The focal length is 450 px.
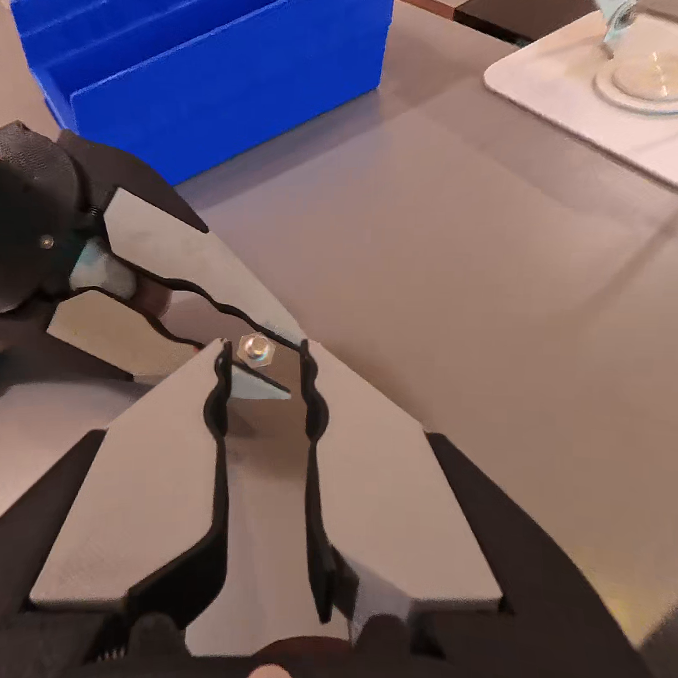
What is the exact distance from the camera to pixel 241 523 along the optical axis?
0.754ft

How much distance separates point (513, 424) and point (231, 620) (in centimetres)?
18.4

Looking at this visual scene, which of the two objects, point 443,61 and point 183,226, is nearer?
point 183,226

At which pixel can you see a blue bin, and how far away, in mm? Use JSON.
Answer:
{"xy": [213, 44], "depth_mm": 332}

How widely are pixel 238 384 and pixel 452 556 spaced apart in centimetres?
12.1

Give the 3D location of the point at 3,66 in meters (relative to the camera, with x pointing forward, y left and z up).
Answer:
(0.559, 0.440, 0.352)

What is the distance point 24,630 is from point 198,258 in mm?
146

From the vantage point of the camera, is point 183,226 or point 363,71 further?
point 363,71

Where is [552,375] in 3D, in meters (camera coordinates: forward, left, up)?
(0.282, -0.120, -0.024)

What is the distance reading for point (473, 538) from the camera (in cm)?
7.4

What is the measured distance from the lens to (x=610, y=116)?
416 millimetres

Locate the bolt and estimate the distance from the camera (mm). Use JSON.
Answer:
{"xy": [255, 350], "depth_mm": 166}

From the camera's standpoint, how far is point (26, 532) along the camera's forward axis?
0.062 meters

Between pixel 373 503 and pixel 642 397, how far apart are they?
0.252m

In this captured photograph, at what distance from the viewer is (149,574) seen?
0.059m

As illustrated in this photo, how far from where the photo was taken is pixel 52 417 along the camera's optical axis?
268 millimetres

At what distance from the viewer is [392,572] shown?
0.066m

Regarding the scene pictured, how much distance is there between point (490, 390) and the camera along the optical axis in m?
0.277
